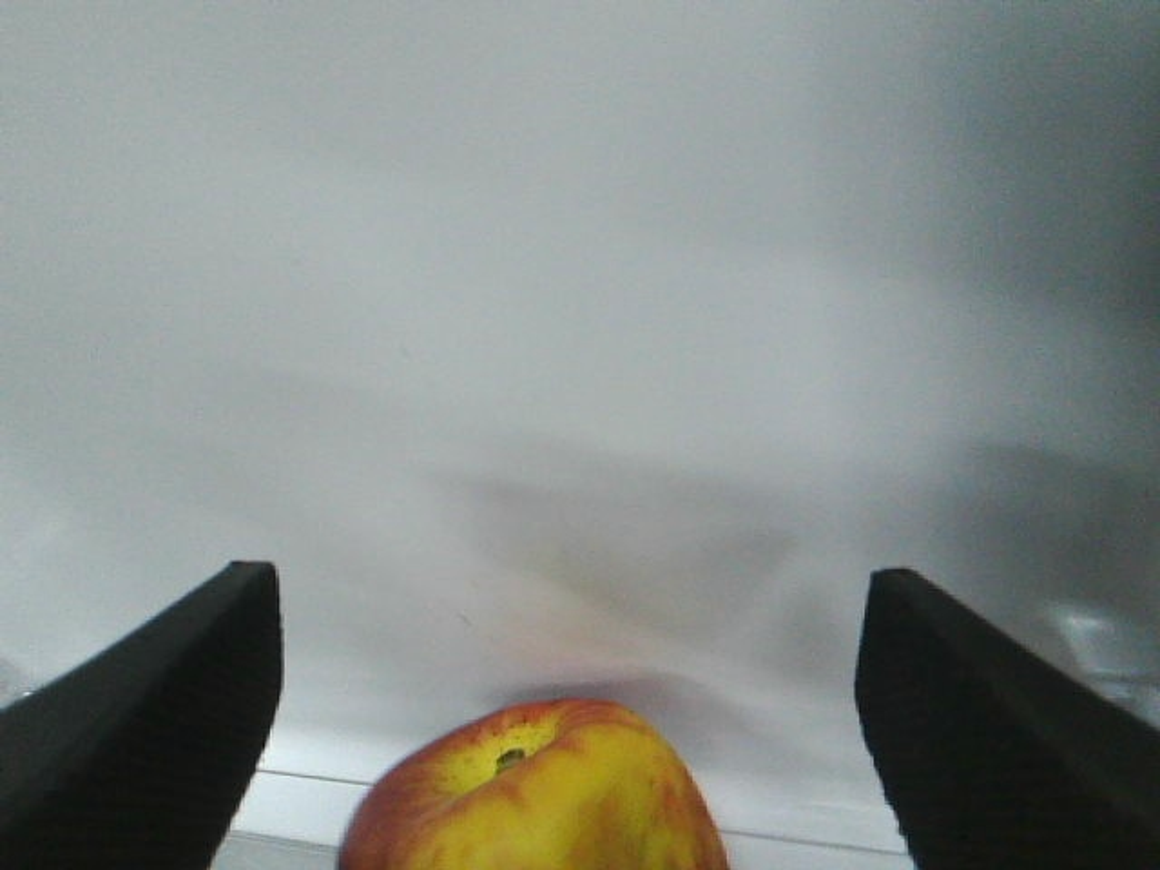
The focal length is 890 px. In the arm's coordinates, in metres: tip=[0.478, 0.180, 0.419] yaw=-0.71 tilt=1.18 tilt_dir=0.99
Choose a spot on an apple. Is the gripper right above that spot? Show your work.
Apple: pixel (566, 783)
Going straight down, the gripper lands at: (690, 833)
Error right in the image: about -0.020 m
Error up in the image: about 0.004 m
Image right, in the arm's axes = (cos(yaw), sin(yaw)) = (cos(-0.71), sin(-0.71)) = (0.758, -0.652)
Image up, in the arm's axes = (-sin(yaw), cos(yaw)) = (0.652, 0.758)
Move = error right * image right + error up * image up = -0.020 * (0.758, -0.652) + 0.004 * (0.652, 0.758) = (-0.013, 0.016) m
New position = tip + move = (0.478, 0.180) + (-0.013, 0.016) = (0.465, 0.196) m
Length of the move = sqrt((-0.013)^2 + 0.016^2) = 0.021 m
Lined up (within 0.02 m)? 0.021 >= 0.02, so no
